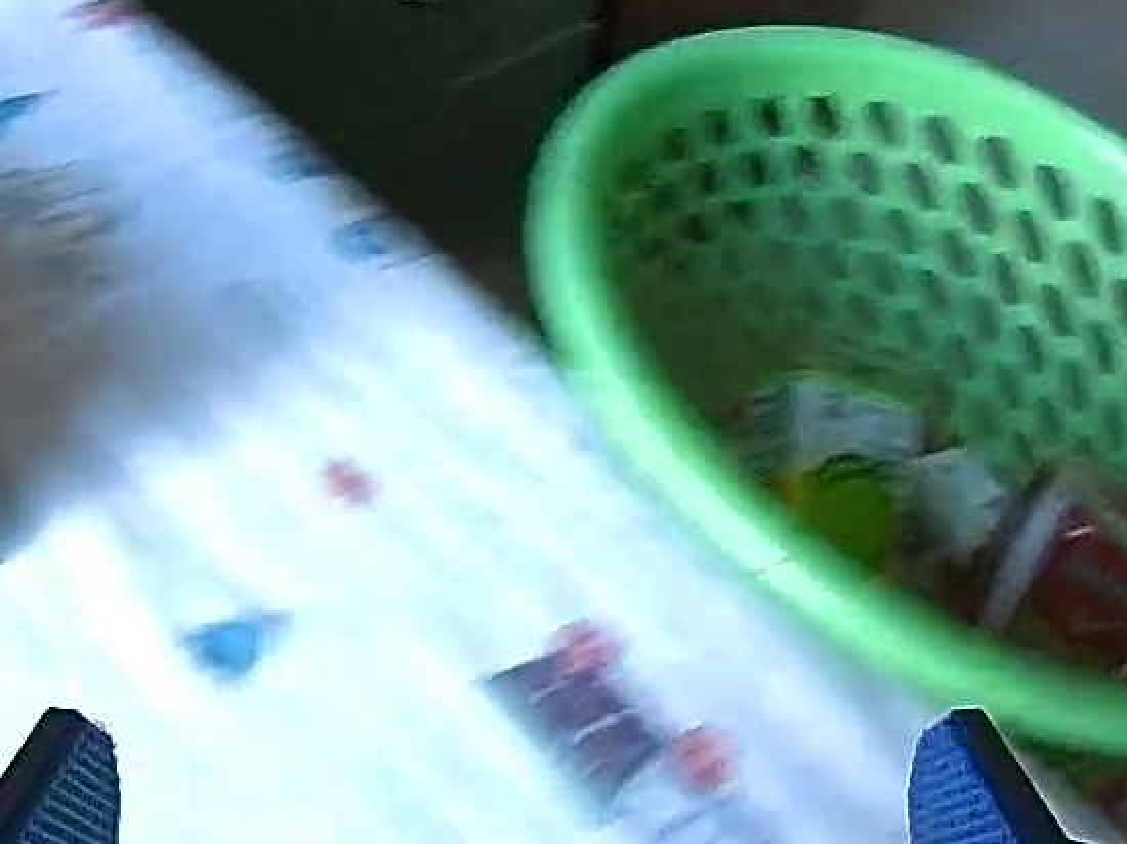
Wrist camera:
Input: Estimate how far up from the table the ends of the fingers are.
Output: Roughly 8.8 cm
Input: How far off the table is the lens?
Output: Roughly 20.9 cm
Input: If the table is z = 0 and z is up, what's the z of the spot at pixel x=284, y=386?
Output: Roughly 0.0 cm
